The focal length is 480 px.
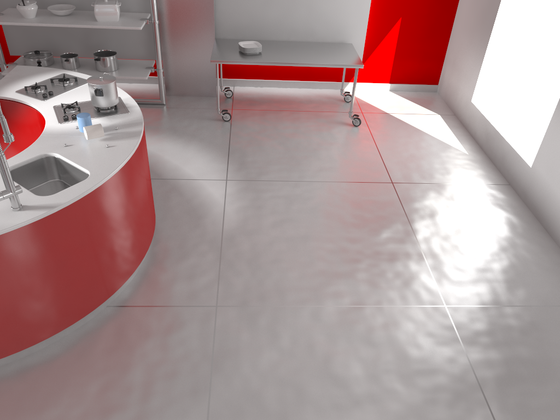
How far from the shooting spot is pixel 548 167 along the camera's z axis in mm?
3912

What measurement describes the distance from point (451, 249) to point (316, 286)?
115 cm

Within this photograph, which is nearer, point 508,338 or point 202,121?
point 508,338

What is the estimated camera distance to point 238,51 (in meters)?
5.09

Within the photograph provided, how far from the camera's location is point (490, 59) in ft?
16.5

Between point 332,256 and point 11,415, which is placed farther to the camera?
point 332,256

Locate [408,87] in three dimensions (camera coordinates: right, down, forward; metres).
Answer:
(1.64, -1.56, 6.20)

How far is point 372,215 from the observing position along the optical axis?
13.1 ft

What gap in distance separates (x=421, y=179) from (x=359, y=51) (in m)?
1.95

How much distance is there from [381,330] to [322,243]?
0.88 meters

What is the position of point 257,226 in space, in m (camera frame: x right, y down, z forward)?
(-0.17, 0.13, 3.79)

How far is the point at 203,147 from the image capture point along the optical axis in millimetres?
4766

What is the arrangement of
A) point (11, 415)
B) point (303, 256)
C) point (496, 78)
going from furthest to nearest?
point (496, 78)
point (303, 256)
point (11, 415)

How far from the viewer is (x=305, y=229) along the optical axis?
3.79 m

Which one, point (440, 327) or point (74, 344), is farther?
point (440, 327)

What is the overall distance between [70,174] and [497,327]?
2.78 metres

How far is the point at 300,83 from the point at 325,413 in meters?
4.44

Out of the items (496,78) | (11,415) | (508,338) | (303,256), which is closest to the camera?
(11,415)

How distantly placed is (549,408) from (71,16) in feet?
17.3

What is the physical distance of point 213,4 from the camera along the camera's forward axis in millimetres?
5170

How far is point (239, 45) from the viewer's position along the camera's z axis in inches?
199

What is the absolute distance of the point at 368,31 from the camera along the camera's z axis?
578 cm

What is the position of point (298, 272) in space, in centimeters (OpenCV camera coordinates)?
(13, 44, 339)
